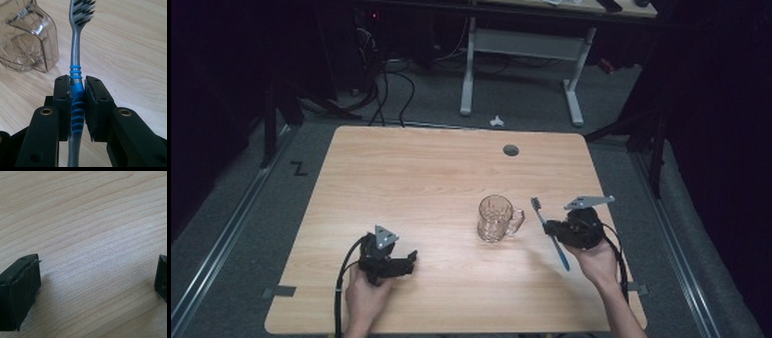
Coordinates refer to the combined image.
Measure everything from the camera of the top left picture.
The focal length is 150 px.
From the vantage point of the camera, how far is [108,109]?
79mm

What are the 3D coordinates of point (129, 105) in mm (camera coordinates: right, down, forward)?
(52, 25, 182)

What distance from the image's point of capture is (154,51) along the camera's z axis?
21.4cm

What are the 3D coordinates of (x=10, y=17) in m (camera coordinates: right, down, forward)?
(-0.060, -0.055, 0.118)

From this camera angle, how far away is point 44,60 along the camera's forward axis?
0.15 metres

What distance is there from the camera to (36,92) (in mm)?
185

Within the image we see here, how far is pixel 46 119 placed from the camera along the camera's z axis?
0.07m

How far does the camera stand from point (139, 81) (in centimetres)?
19.6

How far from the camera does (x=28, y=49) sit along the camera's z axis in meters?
0.16

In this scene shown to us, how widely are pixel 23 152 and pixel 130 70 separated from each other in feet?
0.58

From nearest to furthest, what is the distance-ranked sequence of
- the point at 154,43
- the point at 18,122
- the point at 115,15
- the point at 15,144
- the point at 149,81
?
1. the point at 15,144
2. the point at 18,122
3. the point at 149,81
4. the point at 154,43
5. the point at 115,15

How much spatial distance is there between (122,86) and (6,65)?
0.489 feet

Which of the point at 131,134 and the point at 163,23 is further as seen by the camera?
the point at 163,23

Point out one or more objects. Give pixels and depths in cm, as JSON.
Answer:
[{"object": "toothbrush", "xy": [76, 74], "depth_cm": 10.2}]

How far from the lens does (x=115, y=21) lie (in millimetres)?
236

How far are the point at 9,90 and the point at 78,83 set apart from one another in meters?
0.13

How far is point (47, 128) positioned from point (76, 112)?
0.04 m

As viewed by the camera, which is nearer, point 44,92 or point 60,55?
point 44,92
